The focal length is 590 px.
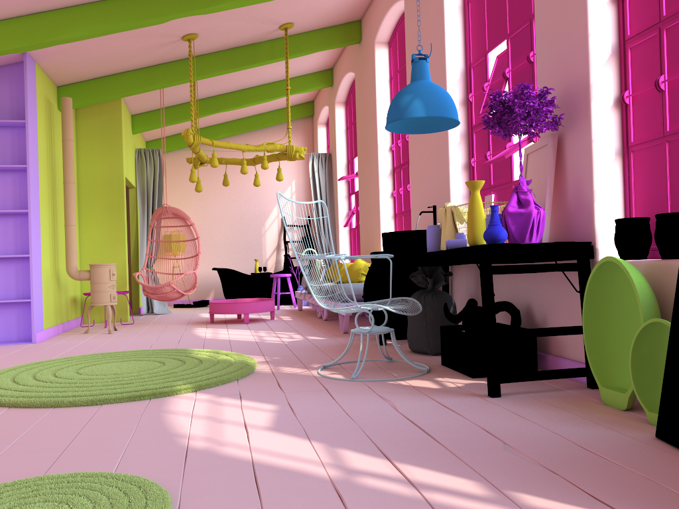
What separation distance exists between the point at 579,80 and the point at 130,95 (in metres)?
6.02

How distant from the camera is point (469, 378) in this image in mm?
3637

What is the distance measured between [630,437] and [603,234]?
1.33 meters

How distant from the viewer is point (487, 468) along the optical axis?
6.81 feet

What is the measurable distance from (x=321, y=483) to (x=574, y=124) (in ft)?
8.47

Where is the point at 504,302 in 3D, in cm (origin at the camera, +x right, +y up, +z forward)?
(112, -28, 399)

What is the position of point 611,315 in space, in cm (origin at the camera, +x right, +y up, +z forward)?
(140, -28, 302)

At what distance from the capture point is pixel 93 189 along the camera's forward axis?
8360 millimetres

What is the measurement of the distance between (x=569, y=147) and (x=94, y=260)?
6.88 metres

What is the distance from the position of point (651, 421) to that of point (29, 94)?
21.1 ft

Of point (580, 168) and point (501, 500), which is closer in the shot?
point (501, 500)

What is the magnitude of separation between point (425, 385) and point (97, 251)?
6344 millimetres

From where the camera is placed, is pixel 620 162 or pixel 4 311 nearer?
pixel 620 162

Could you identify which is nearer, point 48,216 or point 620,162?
point 620,162

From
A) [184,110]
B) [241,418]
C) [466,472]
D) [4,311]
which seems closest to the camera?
[466,472]

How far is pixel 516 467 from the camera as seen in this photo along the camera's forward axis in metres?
2.07

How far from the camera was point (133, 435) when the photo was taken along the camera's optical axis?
8.59ft

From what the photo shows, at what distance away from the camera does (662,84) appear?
9.94 feet

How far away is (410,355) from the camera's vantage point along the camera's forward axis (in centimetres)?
461

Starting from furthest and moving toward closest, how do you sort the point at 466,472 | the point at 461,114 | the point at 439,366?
1. the point at 461,114
2. the point at 439,366
3. the point at 466,472

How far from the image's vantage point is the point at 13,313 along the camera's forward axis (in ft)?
20.8

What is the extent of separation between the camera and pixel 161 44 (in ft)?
23.0

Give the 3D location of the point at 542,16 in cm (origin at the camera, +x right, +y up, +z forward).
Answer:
(130, 156, 375)
